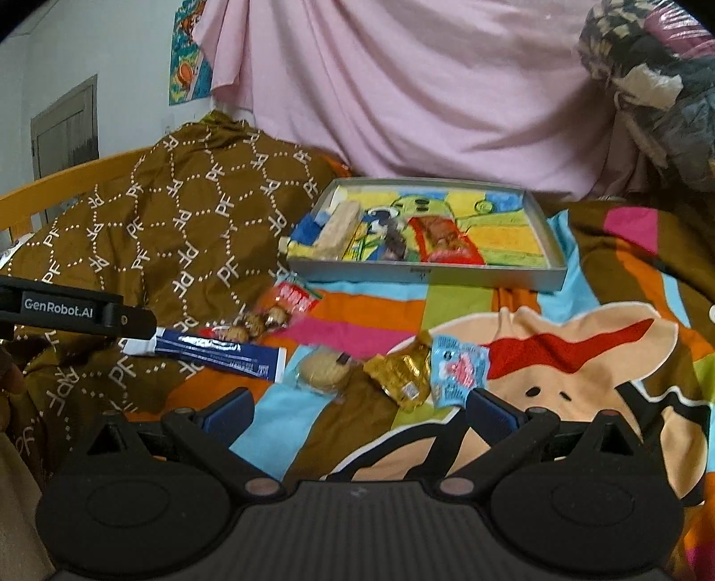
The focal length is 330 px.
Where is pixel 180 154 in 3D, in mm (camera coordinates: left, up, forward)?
(320, 277, 478)

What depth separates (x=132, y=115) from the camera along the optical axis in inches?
30.19

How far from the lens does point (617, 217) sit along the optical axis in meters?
0.364

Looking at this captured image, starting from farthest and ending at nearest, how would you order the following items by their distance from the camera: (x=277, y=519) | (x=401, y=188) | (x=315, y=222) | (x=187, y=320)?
1. (x=401, y=188)
2. (x=315, y=222)
3. (x=187, y=320)
4. (x=277, y=519)

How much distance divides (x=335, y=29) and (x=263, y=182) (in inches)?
15.76

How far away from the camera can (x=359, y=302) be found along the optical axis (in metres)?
0.389

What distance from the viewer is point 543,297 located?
36.8 cm

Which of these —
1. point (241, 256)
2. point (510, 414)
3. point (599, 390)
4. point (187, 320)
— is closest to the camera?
point (510, 414)

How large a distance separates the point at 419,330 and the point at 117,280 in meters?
0.384

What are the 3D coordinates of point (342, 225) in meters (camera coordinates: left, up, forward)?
(0.025, 0.115, 0.435)

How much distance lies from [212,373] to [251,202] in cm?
26.6

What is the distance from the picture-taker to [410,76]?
51.5 cm

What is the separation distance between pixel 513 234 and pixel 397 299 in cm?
22.3

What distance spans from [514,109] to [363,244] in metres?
0.402

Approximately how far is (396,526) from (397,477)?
0.647 ft

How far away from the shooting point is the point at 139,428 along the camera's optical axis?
7.3 centimetres

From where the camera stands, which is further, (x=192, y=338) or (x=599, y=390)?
(x=192, y=338)

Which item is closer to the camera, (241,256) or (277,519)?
(277,519)

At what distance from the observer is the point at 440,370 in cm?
30.7

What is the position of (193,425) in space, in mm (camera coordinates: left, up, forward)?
(45, -31, 77)

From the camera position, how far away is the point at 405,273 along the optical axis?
1.265 ft

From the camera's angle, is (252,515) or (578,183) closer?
(252,515)

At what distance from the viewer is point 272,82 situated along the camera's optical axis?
0.565 metres
